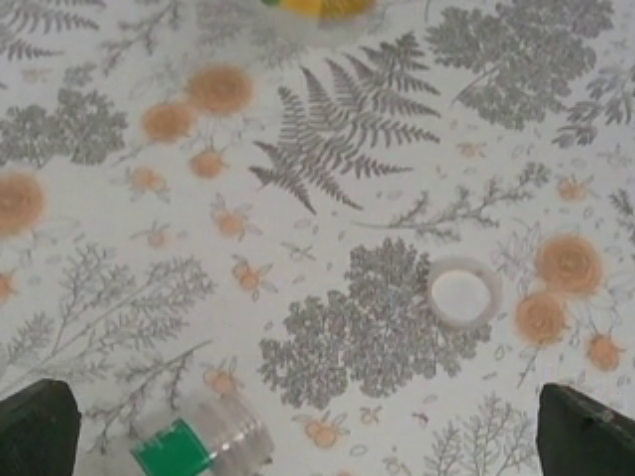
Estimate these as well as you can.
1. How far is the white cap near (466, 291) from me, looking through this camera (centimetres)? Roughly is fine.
The white cap near (466, 291) sits about 44 cm away.
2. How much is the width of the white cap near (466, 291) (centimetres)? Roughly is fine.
Somewhere near 4 cm.
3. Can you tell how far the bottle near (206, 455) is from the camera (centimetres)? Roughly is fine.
Somewhere near 34 cm.
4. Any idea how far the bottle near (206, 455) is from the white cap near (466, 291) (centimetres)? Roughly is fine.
I'd say 18 cm.
